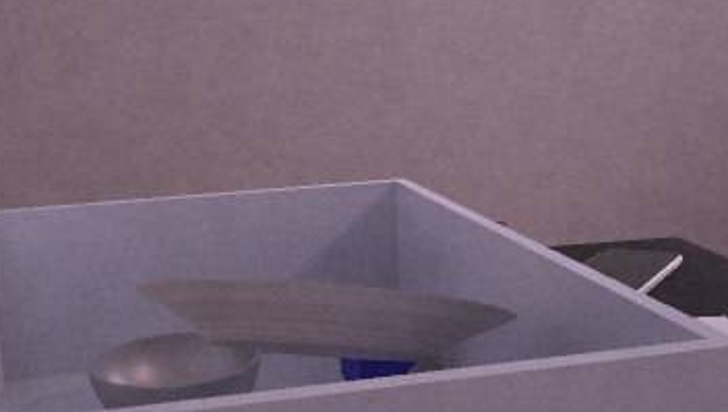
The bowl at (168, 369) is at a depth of 24 inches.
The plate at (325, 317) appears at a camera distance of 15 inches.
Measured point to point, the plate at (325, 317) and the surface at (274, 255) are 12 inches apart.
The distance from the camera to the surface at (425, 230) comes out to 26 inches.
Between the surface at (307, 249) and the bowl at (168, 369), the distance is 5 inches.
